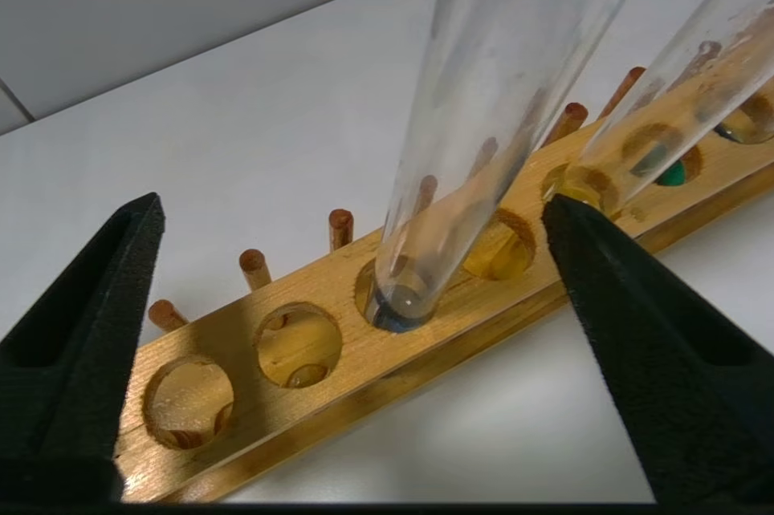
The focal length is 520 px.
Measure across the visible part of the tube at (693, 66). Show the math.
Physical size ≈ 1.9 cm
Opposite edges: (667, 45), (739, 105)
Apparent size = sqrt((739 - 667)^2 + (105 - 45)^2) = 94 px
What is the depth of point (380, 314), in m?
0.13
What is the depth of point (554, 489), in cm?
19.0
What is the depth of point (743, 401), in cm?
6.7
